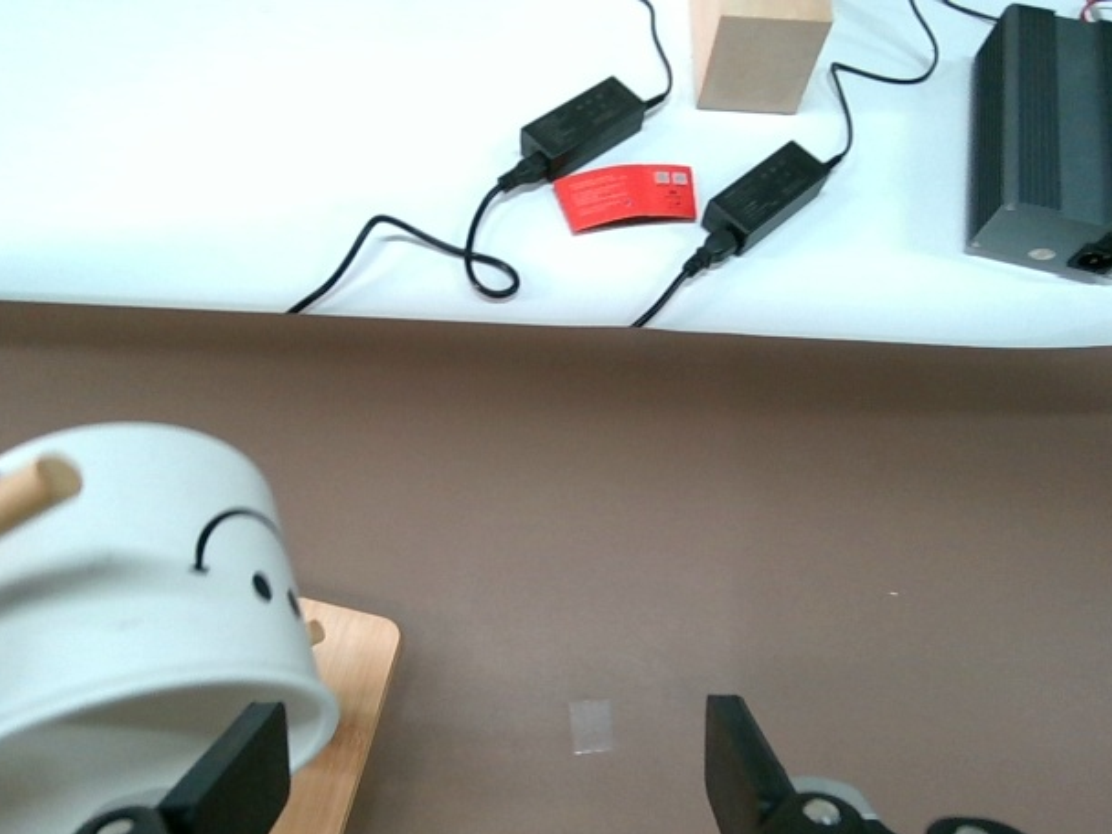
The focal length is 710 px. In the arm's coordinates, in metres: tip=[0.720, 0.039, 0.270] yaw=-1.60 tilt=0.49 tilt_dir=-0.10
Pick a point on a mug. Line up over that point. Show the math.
Mug: at (121, 586)
Where the gripper would land: (516, 735)
Gap right in the image ≈ -0.087 m
Gap up in the image ≈ 0.027 m
Image right, in the arm's axes = (cos(yaw), sin(yaw)) = (cos(-1.60), sin(-1.60)) = (-0.029, -1.000)
Image up, in the arm's axes = (-sin(yaw), cos(yaw)) = (1.000, -0.029)
Move = gap right × image right + gap up × image up = -0.087 × (-0.029, -1.000) + 0.027 × (1.000, -0.029) = (0.030, 0.086) m
Target = tip + move = (0.720, 0.039) + (0.030, 0.086) = (0.750, 0.125) m
Length of the move = √(0.030² + 0.086²) = 0.091 m
Lined up before moving (within 0.02 m)? 0.091 ≥ 0.02, so no
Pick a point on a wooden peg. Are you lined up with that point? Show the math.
Wooden peg: at (10, 503)
Where the gripper would land: (516, 735)
Gap right in the image ≈ -0.089 m
Gap up in the image ≈ 0.035 m
Image right, in the arm's axes = (cos(yaw), sin(yaw)) = (cos(-1.60), sin(-1.60)) = (-0.029, -1.000)
Image up, in the arm's axes = (-sin(yaw), cos(yaw)) = (1.000, -0.029)
Move = gap right × image right + gap up × image up = -0.089 × (-0.029, -1.000) + 0.035 × (1.000, -0.029) = (0.038, 0.088) m
Target = tip + move = (0.720, 0.039) + (0.038, 0.088) = (0.758, 0.127) m
Length of the move = √(0.038² + 0.088²) = 0.096 m
Lined up (within 0.02 m)? 0.096 ≥ 0.02, so no
